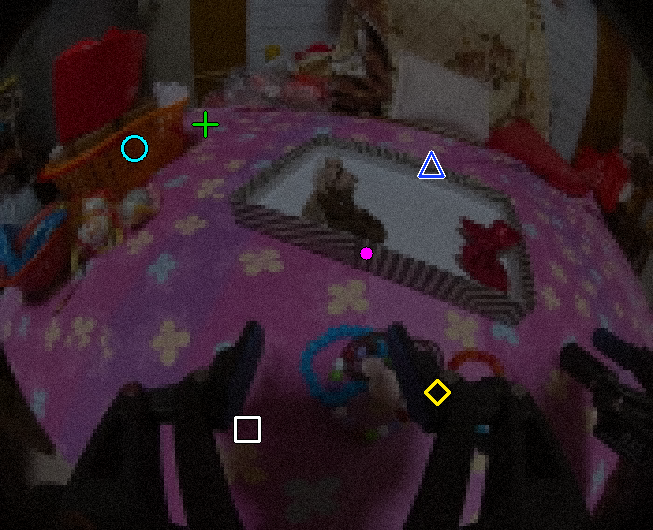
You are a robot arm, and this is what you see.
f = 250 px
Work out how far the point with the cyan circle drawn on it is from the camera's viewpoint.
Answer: 300mm
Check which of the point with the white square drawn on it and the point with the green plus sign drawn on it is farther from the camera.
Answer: the point with the green plus sign drawn on it
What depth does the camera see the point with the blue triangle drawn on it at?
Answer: 342mm
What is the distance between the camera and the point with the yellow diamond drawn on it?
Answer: 70mm
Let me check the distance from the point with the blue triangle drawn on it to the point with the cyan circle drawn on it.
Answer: 493mm
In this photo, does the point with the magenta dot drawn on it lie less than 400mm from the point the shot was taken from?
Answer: yes
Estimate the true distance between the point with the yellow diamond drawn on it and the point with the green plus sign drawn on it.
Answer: 695mm
